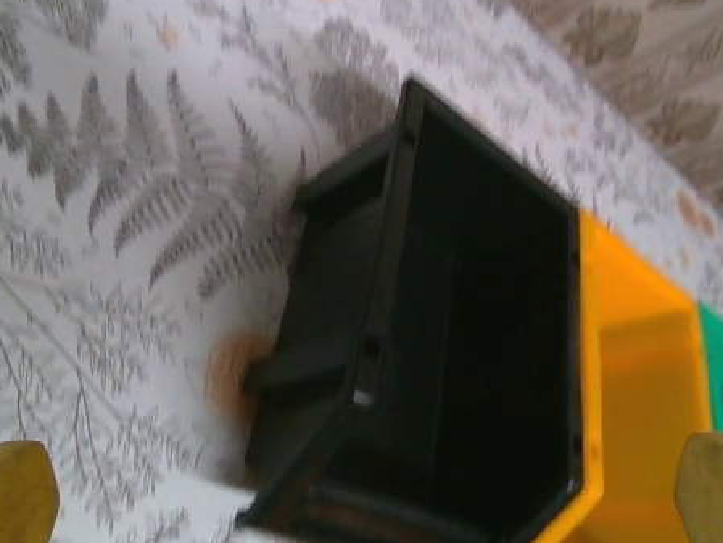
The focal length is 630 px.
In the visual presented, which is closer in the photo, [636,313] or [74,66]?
[74,66]

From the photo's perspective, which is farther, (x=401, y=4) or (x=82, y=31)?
(x=401, y=4)

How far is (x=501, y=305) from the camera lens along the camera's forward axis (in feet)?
1.055

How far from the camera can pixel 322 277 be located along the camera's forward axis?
264mm

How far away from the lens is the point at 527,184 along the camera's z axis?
0.980ft

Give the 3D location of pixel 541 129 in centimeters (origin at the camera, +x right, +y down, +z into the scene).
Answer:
(14.0, -11.0, 48.3)

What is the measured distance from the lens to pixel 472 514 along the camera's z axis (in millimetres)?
279

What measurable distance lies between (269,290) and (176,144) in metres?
0.076

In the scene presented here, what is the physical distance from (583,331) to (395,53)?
0.210 meters

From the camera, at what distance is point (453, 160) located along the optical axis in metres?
0.291

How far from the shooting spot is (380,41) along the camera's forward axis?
384mm

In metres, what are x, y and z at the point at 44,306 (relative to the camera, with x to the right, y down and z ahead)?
(-0.111, 0.012, 0.218)

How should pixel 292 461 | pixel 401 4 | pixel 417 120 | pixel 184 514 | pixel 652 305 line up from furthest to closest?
pixel 401 4
pixel 652 305
pixel 417 120
pixel 184 514
pixel 292 461

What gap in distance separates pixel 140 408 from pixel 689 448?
189mm

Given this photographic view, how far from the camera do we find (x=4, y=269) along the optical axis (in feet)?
0.697

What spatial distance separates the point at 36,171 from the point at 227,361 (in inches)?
4.07

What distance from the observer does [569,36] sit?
0.572 m

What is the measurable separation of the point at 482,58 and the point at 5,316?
36.7cm

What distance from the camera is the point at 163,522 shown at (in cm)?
22.4

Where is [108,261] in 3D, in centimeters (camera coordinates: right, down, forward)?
(-9.6, -0.4, 23.7)

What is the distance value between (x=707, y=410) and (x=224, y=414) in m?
0.262

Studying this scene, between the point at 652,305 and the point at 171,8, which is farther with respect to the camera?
the point at 652,305

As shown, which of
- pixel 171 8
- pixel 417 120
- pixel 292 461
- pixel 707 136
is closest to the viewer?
pixel 292 461
